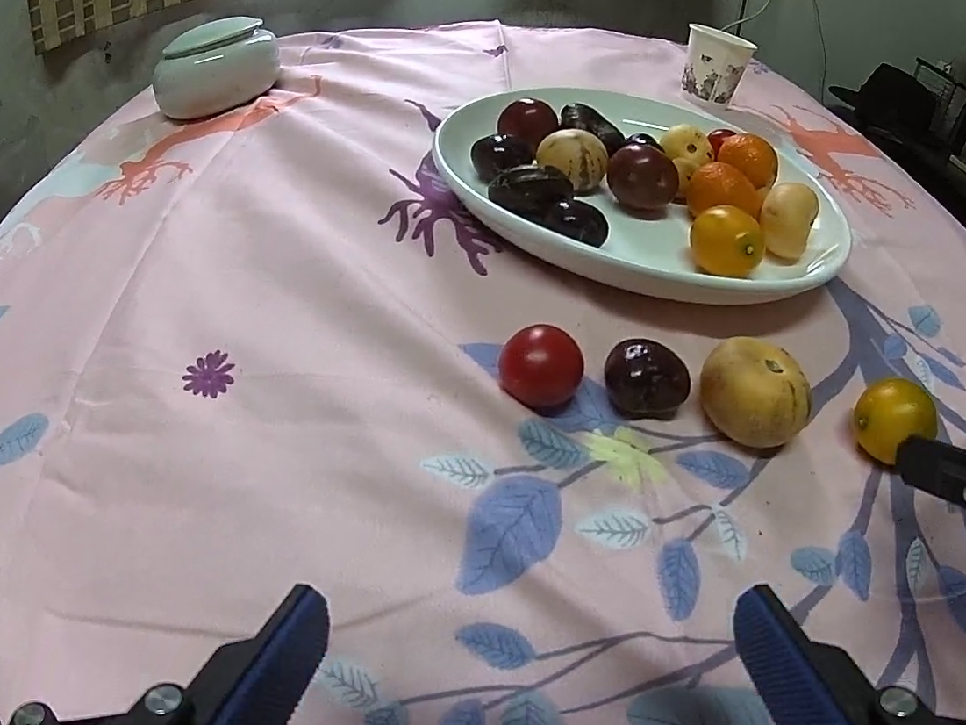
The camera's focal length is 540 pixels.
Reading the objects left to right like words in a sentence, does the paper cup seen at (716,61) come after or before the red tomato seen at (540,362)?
after

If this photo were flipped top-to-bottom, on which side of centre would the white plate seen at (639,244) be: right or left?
right

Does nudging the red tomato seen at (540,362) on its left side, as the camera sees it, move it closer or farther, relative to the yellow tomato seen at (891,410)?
closer

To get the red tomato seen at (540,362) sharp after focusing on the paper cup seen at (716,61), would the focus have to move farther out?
no

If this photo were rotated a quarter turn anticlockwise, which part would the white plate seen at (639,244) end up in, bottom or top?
top

